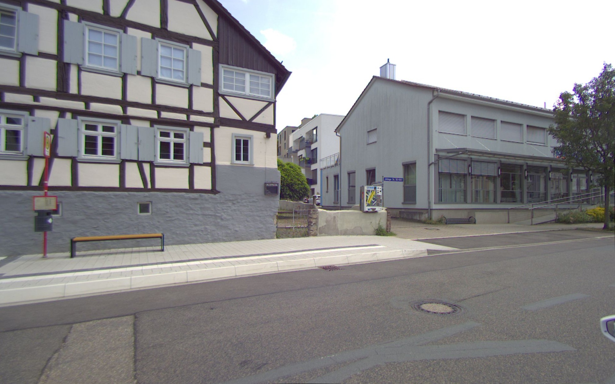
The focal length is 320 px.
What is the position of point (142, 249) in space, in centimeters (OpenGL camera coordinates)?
(-488, -153, -920)

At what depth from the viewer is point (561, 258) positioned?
8551mm

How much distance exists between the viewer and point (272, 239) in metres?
10.9

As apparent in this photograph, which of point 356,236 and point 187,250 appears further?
point 356,236

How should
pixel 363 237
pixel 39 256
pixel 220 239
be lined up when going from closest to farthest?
1. pixel 39 256
2. pixel 220 239
3. pixel 363 237

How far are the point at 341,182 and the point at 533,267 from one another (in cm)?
2263

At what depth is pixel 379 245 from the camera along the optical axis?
973 cm

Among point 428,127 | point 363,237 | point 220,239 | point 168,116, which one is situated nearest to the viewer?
point 168,116

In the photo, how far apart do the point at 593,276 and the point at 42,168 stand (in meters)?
13.2

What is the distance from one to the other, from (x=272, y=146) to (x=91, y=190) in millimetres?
5687

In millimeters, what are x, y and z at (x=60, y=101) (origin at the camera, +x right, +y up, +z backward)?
(-6730, 2396, -8505)

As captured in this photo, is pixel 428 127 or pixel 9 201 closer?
pixel 9 201

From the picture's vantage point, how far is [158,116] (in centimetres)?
974

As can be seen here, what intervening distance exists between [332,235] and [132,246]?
6.66 m

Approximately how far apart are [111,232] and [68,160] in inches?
86.5

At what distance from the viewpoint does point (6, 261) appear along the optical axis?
7.48 m

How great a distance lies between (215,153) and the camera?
10.6m

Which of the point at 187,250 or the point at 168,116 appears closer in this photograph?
the point at 187,250

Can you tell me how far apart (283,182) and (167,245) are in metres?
12.1

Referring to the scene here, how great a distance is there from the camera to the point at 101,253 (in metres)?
8.59

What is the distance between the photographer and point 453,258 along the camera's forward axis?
864 centimetres

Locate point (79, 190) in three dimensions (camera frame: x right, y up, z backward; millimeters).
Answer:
(-6345, 110, -8703)

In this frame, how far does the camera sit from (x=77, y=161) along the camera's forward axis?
8.72 meters
